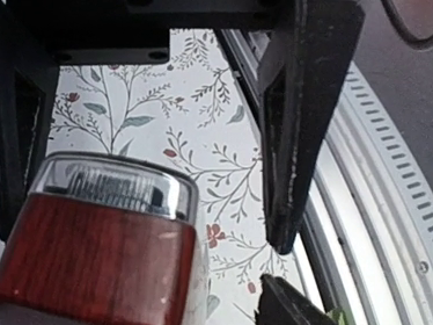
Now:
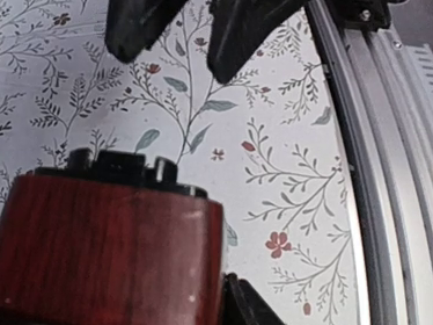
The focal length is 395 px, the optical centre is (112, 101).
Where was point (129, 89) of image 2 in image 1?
[52, 120]
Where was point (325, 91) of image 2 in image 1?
[237, 91]
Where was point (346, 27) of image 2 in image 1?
[250, 30]
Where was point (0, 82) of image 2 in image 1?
out of view
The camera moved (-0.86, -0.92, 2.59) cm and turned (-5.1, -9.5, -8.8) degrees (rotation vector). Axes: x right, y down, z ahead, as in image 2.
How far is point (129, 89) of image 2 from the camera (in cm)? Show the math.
Same point in image 1: (52, 120)
Lens distortion: small
Corrected for the turn = (52, 120) rotated by (5.1, 9.5, 8.8) degrees = (118, 81)
Shift in x = 118 − 129 = -11 px
Pixels from centre = 118 − 112 = 6 px
Depth = (focal length × move right − pixels from centre × move ahead) ÷ shift = (395 × (-0.86) − 6 × 2.59) ÷ (-11) = (-339.7 − 15.54) ÷ (-11) = -355.24 ÷ (-11) = 32.3 cm
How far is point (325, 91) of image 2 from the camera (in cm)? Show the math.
Same point in image 1: (237, 91)
Lens distortion: too large to triangulate
Depth ≈ 32.0 cm
